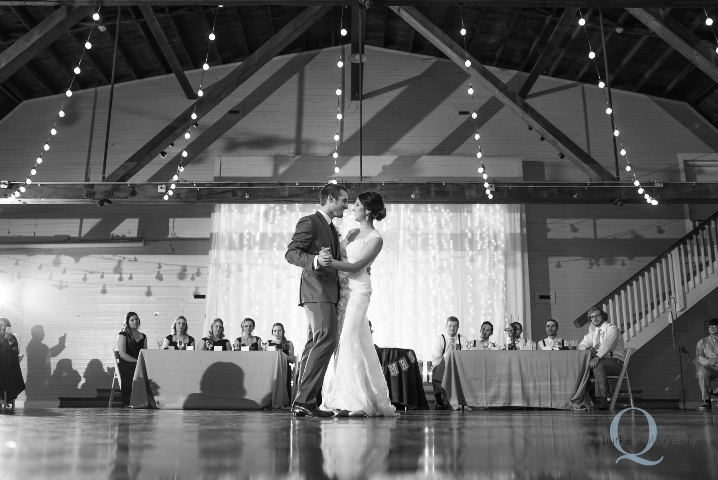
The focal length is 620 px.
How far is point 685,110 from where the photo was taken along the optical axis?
10.8 metres

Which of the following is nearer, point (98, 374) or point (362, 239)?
point (362, 239)

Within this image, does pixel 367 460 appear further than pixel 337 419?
No

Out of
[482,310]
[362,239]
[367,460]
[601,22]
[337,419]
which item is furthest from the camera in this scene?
[482,310]

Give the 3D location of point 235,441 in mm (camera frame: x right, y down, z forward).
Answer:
(-318, 519, 1602)

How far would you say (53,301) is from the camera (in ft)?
32.7

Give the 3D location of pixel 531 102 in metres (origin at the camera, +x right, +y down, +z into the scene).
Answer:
(3.00, -2.40, 10.80)

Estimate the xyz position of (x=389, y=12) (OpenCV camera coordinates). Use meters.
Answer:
(0.49, -3.65, 9.94)

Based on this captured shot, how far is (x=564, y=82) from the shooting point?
10891 millimetres

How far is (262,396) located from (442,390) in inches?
74.2

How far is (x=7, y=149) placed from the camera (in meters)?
10.5

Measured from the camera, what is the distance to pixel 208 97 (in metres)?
8.77

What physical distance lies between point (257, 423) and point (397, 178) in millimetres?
7989

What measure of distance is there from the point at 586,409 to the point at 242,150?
6.89m

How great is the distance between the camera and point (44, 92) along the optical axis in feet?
34.9

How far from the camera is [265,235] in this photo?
983cm

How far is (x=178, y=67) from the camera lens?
938 centimetres

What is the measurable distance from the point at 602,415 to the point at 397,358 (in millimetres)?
3115

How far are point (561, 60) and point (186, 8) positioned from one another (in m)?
6.08

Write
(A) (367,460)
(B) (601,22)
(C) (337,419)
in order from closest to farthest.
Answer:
(A) (367,460) < (C) (337,419) < (B) (601,22)

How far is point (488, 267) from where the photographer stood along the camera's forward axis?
9.73 meters

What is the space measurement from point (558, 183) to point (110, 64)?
24.2 feet

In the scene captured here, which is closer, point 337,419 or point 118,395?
point 337,419
